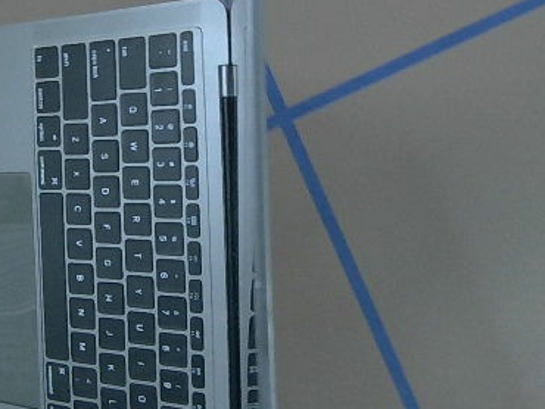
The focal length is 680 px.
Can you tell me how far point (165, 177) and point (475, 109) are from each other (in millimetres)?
286

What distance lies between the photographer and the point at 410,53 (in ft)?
1.635

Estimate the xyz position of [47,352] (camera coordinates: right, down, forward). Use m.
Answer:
(-0.115, 0.076, 0.349)

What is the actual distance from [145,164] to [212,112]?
0.042 meters

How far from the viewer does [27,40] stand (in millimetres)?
337

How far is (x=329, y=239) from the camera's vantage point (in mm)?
497

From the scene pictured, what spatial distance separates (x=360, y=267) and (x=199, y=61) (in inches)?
9.71

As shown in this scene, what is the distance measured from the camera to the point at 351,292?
1.652 ft

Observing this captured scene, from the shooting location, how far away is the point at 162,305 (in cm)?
32.2

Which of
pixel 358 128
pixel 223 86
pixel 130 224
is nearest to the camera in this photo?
pixel 223 86

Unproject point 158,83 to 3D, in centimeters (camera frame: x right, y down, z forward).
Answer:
(-5.3, -5.6, 31.2)

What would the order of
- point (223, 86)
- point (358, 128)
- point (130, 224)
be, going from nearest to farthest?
point (223, 86) → point (130, 224) → point (358, 128)

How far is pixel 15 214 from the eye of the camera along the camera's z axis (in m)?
0.348

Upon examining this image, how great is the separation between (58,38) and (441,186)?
0.987 ft

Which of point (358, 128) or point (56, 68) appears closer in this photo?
point (56, 68)

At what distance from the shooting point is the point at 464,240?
0.518m

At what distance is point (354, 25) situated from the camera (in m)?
0.489

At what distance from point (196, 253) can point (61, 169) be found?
0.084 meters

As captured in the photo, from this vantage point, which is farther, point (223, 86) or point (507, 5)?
point (507, 5)

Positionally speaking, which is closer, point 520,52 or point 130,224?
point 130,224

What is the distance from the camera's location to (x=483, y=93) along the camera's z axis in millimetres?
513

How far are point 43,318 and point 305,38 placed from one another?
263mm

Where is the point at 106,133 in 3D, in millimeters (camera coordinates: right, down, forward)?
(-80, -34, 324)
